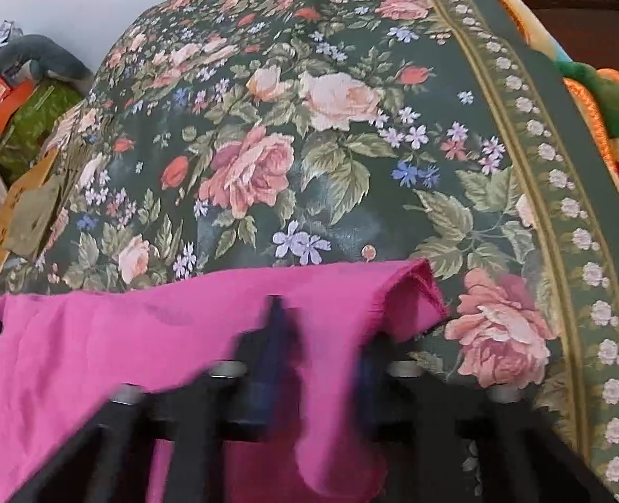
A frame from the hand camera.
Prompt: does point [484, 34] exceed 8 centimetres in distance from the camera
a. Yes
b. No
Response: a

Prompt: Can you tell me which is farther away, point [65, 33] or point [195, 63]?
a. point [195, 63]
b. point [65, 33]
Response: b

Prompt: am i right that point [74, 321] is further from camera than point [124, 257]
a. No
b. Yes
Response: a

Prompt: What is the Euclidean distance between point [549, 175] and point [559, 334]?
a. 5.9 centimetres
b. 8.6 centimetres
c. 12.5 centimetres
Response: b

